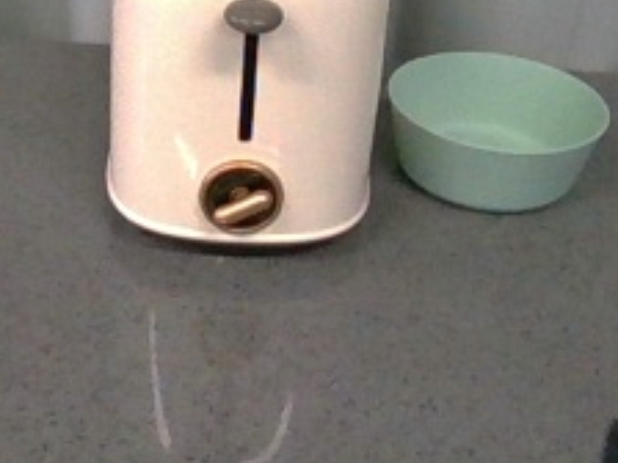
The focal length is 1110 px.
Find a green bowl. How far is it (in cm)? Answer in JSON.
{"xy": [536, 122], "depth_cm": 65.2}
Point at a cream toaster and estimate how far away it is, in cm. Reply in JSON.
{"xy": [249, 9], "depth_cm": 45.6}
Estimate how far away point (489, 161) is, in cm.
56.6
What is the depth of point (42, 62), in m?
0.763
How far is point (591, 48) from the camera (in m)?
0.761
